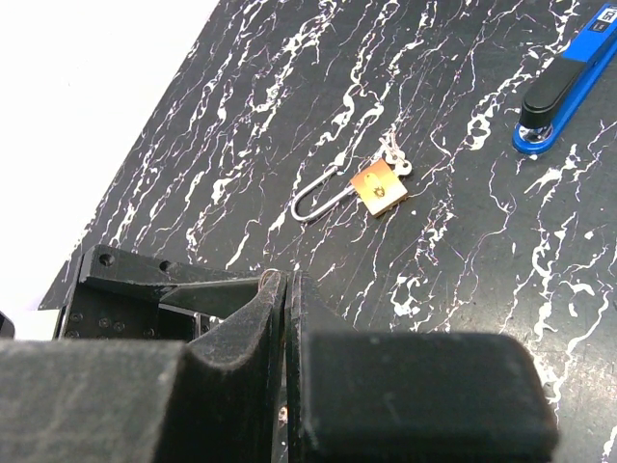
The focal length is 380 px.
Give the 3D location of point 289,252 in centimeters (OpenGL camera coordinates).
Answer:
(-2.3, -2.1, -45.9)

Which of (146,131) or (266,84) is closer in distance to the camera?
(266,84)

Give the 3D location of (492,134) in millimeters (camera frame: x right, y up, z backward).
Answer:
(192, 105, -395)

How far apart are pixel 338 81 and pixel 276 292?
464mm

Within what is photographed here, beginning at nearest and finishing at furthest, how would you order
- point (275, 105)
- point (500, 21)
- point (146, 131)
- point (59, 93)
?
point (500, 21)
point (275, 105)
point (59, 93)
point (146, 131)

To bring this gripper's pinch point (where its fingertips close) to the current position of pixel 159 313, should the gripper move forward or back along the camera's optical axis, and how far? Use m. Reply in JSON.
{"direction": "forward", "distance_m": 0.081}

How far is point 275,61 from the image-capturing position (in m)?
0.593

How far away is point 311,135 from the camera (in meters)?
0.507

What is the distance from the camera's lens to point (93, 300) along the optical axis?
202 mm

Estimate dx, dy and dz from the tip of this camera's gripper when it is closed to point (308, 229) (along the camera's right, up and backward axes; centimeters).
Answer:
(0.8, 2.4, -30.9)

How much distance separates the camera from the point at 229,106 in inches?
23.81

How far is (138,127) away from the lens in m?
0.701

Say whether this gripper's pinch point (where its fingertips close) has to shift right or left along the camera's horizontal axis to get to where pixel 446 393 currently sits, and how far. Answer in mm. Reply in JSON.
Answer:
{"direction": "right", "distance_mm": 19}

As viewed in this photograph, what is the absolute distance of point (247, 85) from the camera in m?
0.603

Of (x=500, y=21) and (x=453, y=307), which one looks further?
(x=500, y=21)

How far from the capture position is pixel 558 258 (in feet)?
1.084

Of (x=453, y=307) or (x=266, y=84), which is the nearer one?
(x=453, y=307)

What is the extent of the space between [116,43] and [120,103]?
0.319ft

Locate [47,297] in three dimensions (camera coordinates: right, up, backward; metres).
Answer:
(-0.458, -0.109, -0.657)

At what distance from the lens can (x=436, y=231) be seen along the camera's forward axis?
388mm

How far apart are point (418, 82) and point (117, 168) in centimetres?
54.3

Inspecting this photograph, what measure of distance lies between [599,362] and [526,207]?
0.464 ft

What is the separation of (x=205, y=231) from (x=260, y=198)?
0.096 meters

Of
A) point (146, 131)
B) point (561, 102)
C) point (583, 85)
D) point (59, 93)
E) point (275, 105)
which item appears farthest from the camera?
point (146, 131)

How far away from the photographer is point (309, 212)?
0.466 meters

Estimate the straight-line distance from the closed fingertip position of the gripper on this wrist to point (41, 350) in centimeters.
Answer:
11.7

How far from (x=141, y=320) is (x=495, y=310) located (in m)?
0.291
